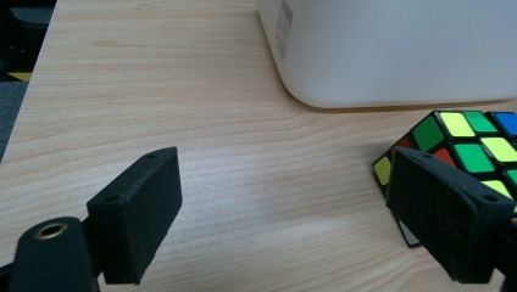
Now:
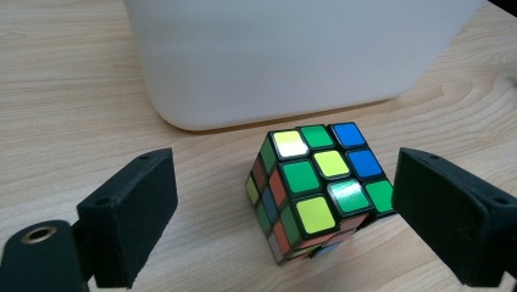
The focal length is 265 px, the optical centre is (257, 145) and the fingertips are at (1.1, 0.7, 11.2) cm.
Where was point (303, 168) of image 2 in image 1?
[474, 150]
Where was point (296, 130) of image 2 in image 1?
[460, 113]
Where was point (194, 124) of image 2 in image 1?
[321, 102]
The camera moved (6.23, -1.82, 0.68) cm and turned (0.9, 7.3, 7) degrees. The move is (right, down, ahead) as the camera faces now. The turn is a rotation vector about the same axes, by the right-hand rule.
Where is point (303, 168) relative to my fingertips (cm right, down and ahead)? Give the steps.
Same point in image 1: (474, 150)
Lens distortion: small
Without the rotation = (474, 150) rotated by (-0.9, -7.3, -7) degrees = (422, 131)
Parallax in x = 422 − 303 = 119 px
Pixels from centre = 422 − 257 = 165 px
Depth = (focal length × move right − pixels from centre × move ahead) / parallax = (265 × 6.23 − 165 × 0.68) / 119 = (1650.95 − 112.2) / 119 = 1538.75 / 119 = 12.9 cm
Right of the camera = (x − centre x) × depth / focal length = (303 − 257) × 12.9 / 265 = 2.2 cm
Down from the camera = (y − centre y) × depth / focal length = (168 − 145) × 12.9 / 265 = 1.1 cm
From the fingertips = (right, down, depth) − fingertips = (2.2, 1.1, 12.9) − (1.1, 0.7, 11.2) = (1.1, 0.4, 1.7) cm
If I closed now, would that point be between the fingertips? maybe
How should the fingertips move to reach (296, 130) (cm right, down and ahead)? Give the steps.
Same point in image 1: (460, 113)
Lens distortion: small
Without the rotation = (460, 113) rotated by (-0.9, -7.3, -7) degrees = (406, 99)
Parallax in x = 406 − 296 = 110 px
Pixels from centre = 406 − 257 = 149 px
Depth = (focal length × move right − pixels from centre × move ahead) / parallax = (265 × 6.23 − 149 × 0.68) / 110 = (1650.95 − 101.32) / 110 = 1549.63 / 110 = 14.1 cm
Right of the camera = (x − centre x) × depth / focal length = (296 − 257) × 14.1 / 265 = 2.1 cm
Down from the camera = (y − centre y) × depth / focal length = (130 − 145) × 14.1 / 265 = -0.8 cm
From the fingertips = (right, down, depth) − fingertips = (2.1, -0.8, 14.1) − (1.1, 0.7, 11.2) = (1.0, -1.5, 2.9) cm
If I closed now, would that point be between the fingertips? no
